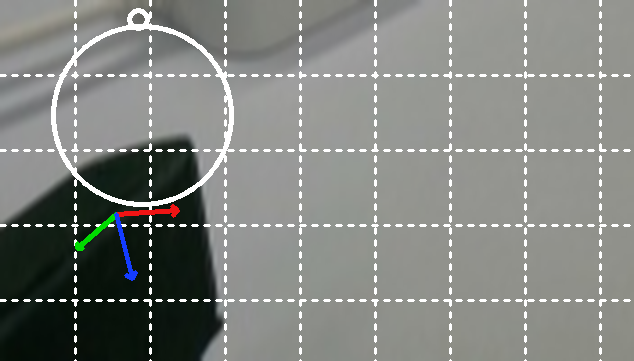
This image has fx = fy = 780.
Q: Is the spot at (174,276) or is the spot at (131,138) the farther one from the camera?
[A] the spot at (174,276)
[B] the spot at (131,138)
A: [B] the spot at (131,138)
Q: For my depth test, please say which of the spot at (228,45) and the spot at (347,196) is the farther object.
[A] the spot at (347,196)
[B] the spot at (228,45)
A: [B] the spot at (228,45)
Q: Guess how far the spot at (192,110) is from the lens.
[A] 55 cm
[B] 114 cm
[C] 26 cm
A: [C] 26 cm
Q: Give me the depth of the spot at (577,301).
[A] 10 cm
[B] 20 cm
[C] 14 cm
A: [B] 20 cm
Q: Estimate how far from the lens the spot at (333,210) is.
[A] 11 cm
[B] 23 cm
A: [B] 23 cm
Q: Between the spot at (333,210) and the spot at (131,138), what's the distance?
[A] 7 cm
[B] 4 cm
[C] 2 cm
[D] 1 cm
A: [A] 7 cm
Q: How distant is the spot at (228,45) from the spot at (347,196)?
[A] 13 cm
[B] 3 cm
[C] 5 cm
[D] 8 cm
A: [D] 8 cm
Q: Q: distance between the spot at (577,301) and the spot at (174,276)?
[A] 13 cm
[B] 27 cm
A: [A] 13 cm
